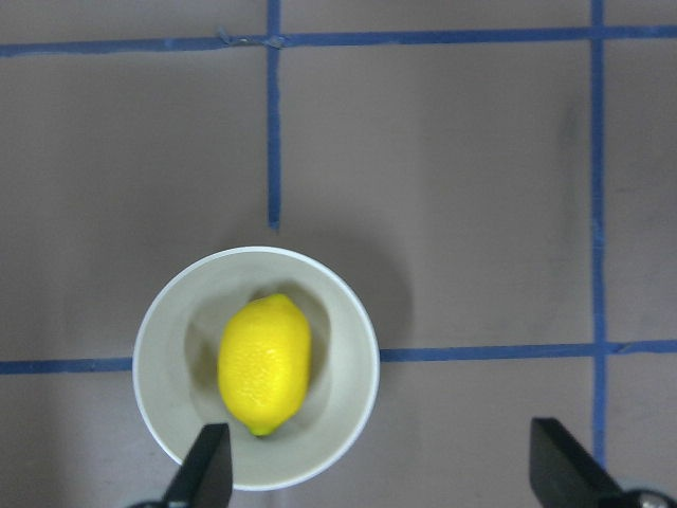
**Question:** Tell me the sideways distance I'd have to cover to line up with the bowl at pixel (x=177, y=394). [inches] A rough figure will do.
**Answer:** Left: 5 inches.

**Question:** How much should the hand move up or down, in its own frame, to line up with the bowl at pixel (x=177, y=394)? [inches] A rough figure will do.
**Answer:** Down: 2 inches.

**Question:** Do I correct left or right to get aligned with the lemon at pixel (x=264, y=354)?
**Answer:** Left.

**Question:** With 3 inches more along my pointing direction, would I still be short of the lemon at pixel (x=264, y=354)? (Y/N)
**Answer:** Y.

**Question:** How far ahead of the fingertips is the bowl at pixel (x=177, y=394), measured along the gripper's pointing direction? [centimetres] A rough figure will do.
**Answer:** 16 centimetres.

